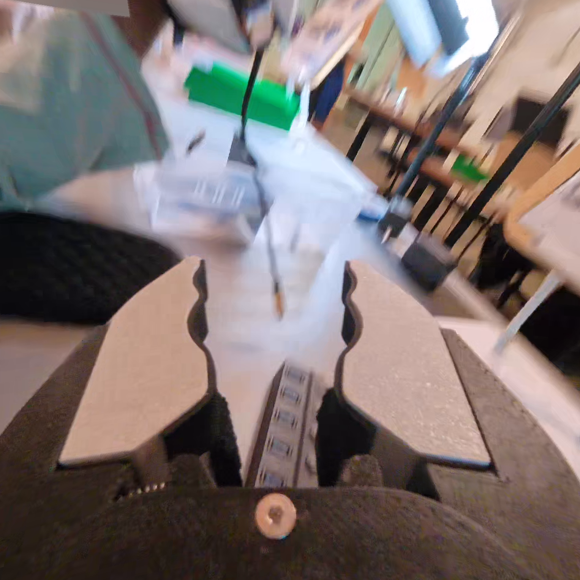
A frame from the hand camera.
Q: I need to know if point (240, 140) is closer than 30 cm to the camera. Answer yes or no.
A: no
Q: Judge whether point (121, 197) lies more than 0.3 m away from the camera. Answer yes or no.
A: yes
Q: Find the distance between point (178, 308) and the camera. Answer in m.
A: 0.096 m
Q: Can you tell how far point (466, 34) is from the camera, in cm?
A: 67.7 cm
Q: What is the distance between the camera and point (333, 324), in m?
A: 0.398 m
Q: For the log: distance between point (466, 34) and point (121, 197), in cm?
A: 73.0 cm
